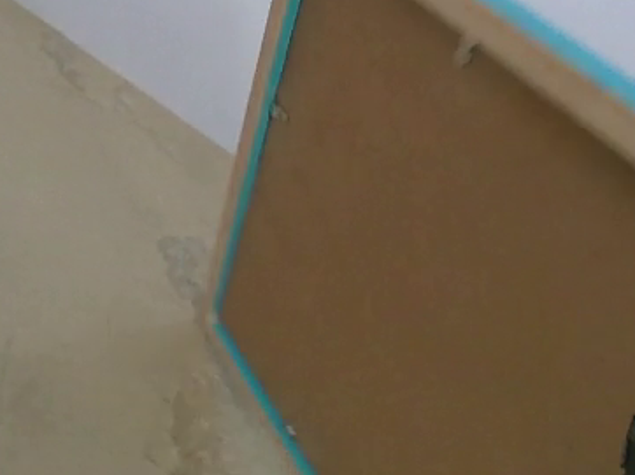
the spot at 90,193 observed depth (cm)	53
z offset the spot at 4,223 from the spot at 34,453 (cm)	7
the spot at 34,453 distance from the spot at 41,48 (cm)	35
the spot at 90,193 to the spot at 4,223 straight line (cm)	9
depth margin the spot at 241,463 over the spot at 534,360 (cm)	21
the spot at 241,463 to the spot at 65,382 dist (cm)	14
the spot at 41,48 camera range (cm)	58
